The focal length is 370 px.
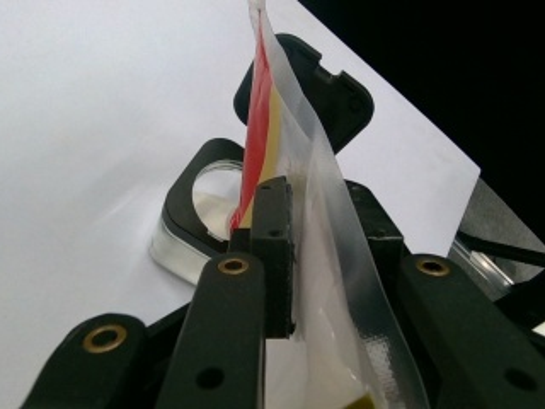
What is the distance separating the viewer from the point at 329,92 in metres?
0.199

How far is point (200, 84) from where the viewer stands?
1.182 ft

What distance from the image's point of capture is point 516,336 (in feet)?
0.187

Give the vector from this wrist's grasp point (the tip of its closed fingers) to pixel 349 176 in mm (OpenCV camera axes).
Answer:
(72, -32, 277)

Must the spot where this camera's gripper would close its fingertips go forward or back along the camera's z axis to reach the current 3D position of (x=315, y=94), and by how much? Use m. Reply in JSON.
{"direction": "forward", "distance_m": 0.090}

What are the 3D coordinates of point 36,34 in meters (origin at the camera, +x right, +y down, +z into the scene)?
(-0.201, -0.144, 0.312)

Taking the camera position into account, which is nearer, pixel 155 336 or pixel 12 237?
pixel 155 336

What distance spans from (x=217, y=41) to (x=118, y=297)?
278 millimetres

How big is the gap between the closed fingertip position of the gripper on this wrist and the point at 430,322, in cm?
5.5

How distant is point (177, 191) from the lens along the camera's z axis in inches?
8.56

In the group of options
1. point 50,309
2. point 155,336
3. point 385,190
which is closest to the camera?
point 155,336

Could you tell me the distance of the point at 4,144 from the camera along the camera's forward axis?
0.266 metres

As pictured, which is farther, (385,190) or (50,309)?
(385,190)

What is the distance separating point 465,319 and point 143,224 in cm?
25.9

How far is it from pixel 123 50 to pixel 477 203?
4.974 ft

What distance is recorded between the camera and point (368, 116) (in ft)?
0.659

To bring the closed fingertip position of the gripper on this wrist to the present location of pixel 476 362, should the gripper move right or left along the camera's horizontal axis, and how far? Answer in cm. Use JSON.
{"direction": "right", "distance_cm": 1.9}

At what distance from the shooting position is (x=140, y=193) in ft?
0.960

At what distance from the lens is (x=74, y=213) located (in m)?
0.266

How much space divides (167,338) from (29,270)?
221 mm

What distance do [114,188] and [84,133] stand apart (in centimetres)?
5.3

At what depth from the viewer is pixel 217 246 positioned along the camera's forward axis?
0.699 feet

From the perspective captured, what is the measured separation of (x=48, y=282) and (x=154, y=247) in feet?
0.233

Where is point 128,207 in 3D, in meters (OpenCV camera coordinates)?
(-0.111, 0.002, 0.285)

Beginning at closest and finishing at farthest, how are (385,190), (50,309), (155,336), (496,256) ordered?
(155,336) < (50,309) < (385,190) < (496,256)

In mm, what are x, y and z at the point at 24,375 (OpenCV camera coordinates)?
(-147, 102, 218)
